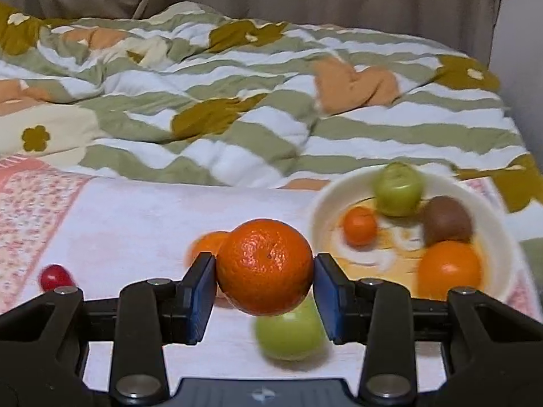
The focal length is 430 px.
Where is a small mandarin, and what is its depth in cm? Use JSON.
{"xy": [360, 224], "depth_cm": 37.2}
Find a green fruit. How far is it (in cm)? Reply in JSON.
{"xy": [397, 187], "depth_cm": 38.8}
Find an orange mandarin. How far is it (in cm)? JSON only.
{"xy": [266, 265], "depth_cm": 13.2}
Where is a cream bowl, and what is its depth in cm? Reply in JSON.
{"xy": [498, 236], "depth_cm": 36.0}
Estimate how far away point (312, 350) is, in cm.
28.2
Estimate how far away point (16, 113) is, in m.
0.853
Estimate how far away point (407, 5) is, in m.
1.381
